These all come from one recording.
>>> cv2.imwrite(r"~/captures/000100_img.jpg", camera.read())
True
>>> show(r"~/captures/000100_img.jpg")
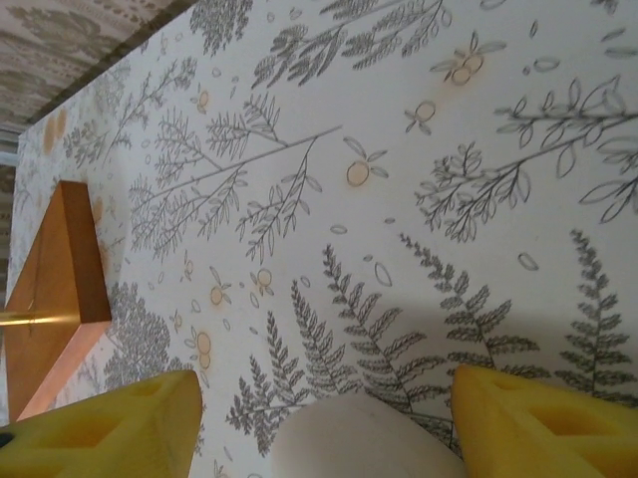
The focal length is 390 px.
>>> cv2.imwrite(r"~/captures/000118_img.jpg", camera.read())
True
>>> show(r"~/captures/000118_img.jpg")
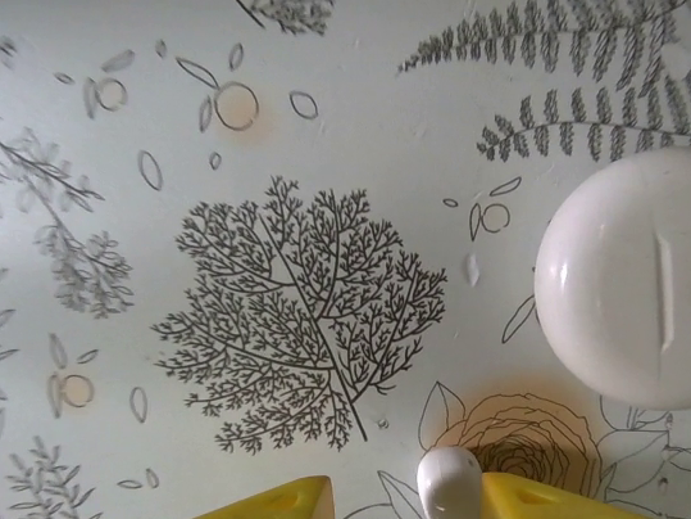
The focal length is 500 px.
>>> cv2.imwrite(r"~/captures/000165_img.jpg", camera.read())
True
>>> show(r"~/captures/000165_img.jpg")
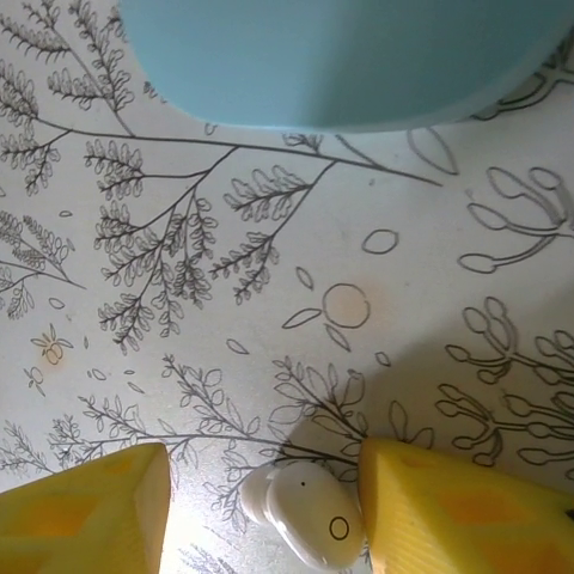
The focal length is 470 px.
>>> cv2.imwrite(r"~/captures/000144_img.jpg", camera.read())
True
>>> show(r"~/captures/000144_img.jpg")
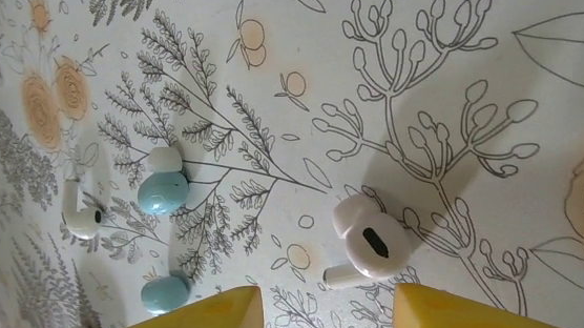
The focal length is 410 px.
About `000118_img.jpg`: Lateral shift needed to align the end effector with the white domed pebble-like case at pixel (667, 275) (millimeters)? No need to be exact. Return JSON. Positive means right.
{"right_mm": 44}
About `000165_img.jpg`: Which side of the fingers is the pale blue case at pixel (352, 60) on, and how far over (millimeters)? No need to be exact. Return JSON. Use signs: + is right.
{"right_mm": 9}
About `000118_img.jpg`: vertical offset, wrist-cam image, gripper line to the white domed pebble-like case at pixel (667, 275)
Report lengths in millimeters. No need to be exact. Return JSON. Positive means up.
{"up_mm": 41}
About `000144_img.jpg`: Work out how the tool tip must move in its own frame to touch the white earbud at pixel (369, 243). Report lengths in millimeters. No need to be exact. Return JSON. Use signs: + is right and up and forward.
{"right_mm": 10, "up_mm": 9, "forward_mm": 11}
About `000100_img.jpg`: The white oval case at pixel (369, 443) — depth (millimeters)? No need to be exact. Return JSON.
{"result_mm": 91}
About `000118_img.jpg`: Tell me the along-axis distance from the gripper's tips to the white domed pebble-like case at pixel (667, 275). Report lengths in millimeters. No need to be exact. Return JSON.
{"result_mm": 9}
